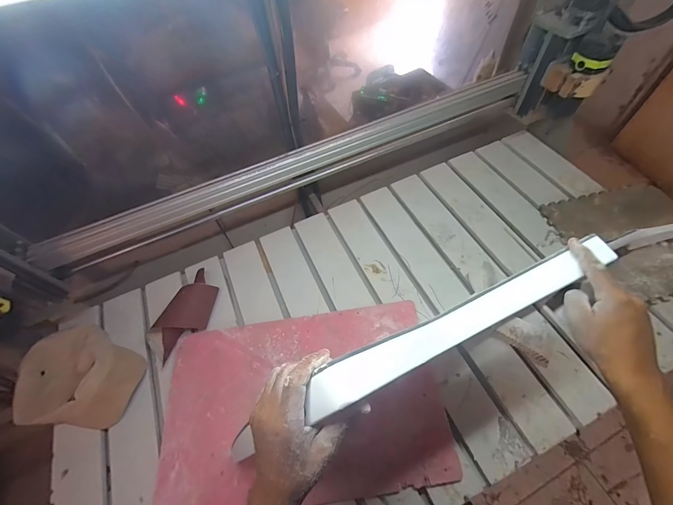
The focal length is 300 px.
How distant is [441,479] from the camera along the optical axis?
52.1 centimetres

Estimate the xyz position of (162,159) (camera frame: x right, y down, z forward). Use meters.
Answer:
(-0.538, -0.287, 0.931)

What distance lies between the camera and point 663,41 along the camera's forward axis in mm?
1552

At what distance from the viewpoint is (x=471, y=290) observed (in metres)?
0.695

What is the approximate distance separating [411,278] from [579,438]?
3.669 ft

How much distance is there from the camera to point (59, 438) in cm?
59.7

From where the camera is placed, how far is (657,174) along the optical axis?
1.758m

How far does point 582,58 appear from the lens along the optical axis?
67.2 centimetres

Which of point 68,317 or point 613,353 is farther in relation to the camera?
point 68,317

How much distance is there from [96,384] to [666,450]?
0.861 metres

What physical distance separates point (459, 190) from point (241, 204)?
0.603 m

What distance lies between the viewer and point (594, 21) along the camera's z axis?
0.639 metres

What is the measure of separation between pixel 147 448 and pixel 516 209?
1014mm

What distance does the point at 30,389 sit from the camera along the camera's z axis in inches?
24.08

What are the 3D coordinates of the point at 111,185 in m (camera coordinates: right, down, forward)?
(-0.724, -0.214, 0.970)

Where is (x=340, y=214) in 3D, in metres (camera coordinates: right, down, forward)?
(0.010, -0.109, 0.862)

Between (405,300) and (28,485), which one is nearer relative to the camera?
(405,300)

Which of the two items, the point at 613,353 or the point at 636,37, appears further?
the point at 636,37

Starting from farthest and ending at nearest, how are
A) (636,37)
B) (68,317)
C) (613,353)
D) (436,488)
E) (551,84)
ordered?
(636,37) > (68,317) > (551,84) > (436,488) > (613,353)

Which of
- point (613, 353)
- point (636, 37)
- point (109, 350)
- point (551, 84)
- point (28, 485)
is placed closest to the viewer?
point (613, 353)

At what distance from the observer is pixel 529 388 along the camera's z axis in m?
0.588

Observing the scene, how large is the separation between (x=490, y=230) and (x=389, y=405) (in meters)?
0.504

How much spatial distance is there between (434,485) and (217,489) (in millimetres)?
378
